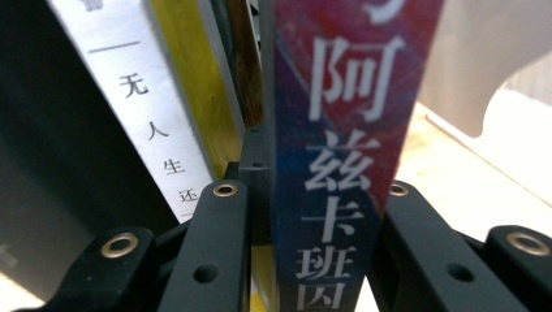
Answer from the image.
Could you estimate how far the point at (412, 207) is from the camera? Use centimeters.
7 cm
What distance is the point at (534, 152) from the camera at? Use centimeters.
20 cm
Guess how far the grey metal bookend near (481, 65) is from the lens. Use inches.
10 in
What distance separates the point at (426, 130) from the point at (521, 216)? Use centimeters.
9 cm
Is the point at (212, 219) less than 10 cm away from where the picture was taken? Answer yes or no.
yes
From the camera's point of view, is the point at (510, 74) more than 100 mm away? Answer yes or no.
yes
